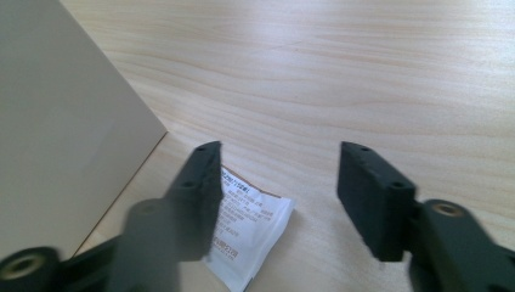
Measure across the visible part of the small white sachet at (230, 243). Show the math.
Real size ≈ 4.5 cm
Endpoints: (216, 273), (257, 189)
Size in the image = √((257 - 216)² + (273 - 189)²) = 93 px
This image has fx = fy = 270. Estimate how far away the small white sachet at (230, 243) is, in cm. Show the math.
Distance from the camera = focal length · real size / size in the image = 270 · 4.5 / 93 = 13.1 cm
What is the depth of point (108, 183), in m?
0.156
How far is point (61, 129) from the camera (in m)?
0.127
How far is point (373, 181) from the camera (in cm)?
7.4
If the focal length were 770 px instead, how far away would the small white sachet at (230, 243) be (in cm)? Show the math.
Distance from the camera = focal length · real size / size in the image = 770 · 4.5 / 93 = 37.3 cm
